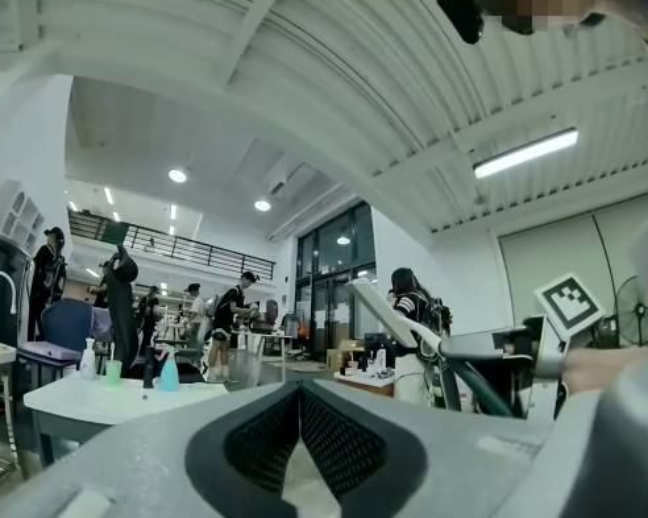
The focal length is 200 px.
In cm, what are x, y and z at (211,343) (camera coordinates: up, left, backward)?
(-111.4, 150.0, -225.0)

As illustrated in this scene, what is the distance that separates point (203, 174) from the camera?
5.06m

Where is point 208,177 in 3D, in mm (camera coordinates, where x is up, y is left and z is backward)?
(2517, 3333, -5189)

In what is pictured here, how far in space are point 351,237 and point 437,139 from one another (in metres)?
3.78

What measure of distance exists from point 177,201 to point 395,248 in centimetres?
664.2

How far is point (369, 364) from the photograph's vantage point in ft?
5.11

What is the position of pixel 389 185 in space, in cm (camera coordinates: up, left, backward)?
(92.0, -81.1, -240.7)

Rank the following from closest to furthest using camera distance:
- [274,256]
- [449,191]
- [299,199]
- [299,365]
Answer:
[449,191] < [299,365] < [299,199] < [274,256]

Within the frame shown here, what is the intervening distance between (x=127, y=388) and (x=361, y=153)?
8.471ft

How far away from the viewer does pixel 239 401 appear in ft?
0.22

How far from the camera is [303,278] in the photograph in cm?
642.6

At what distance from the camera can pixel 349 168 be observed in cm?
202.0

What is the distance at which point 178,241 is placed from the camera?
5.29 meters

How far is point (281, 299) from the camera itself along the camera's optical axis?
21.804 feet

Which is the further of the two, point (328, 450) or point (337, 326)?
point (337, 326)

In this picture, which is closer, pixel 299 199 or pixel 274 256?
pixel 299 199

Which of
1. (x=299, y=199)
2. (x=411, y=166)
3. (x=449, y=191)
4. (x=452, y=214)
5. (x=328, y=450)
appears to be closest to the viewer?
(x=328, y=450)

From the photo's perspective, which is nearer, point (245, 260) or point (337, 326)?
point (337, 326)

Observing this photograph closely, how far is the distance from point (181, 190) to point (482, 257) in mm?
7790

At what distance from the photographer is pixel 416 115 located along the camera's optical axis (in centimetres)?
161.9

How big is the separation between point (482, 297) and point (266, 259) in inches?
260.64

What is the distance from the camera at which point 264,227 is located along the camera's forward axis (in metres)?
7.42

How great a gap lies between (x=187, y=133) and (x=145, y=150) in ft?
4.66
